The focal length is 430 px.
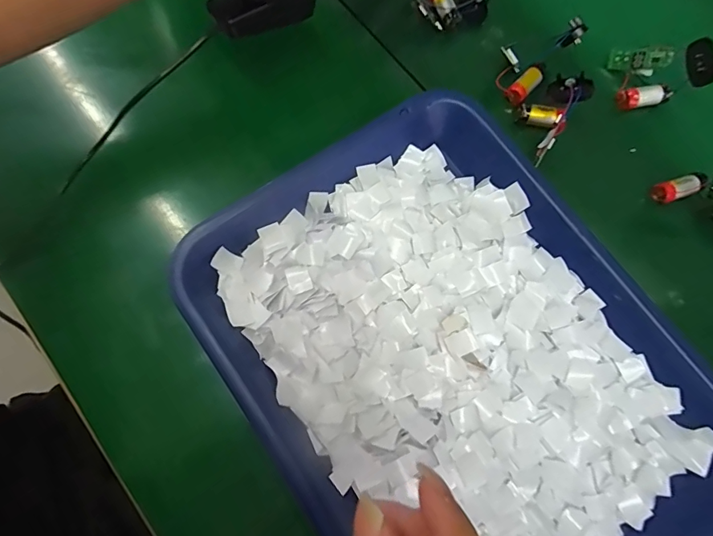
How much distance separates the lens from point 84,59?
0.339 m

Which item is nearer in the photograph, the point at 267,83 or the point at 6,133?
the point at 6,133

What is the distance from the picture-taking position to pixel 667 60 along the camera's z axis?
347mm

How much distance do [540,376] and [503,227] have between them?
106 millimetres

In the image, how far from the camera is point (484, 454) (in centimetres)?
26.8

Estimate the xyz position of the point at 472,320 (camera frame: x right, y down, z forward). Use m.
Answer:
(0.079, 0.036, 0.296)

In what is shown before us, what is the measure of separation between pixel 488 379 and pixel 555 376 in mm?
46

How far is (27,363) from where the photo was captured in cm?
58.6

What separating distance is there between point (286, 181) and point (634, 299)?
24.4 cm

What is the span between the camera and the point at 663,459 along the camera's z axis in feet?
0.909

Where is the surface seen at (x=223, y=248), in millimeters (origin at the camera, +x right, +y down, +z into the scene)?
(-89, -13, 289)

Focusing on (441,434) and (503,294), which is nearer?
(441,434)

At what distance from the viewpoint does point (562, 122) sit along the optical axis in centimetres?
32.8

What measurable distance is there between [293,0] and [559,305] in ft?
0.928

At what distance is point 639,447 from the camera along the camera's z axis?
281 millimetres

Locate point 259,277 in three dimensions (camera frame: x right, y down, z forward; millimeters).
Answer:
(-66, 6, 294)

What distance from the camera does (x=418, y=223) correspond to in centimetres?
30.6

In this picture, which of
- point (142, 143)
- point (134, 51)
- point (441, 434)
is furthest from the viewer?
point (142, 143)

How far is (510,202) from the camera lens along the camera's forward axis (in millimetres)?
315

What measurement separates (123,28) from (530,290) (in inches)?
14.39

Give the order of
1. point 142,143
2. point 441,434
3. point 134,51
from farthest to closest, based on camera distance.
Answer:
point 142,143
point 134,51
point 441,434

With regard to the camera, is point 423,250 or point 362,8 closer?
point 423,250

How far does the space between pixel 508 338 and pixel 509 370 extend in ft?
0.070
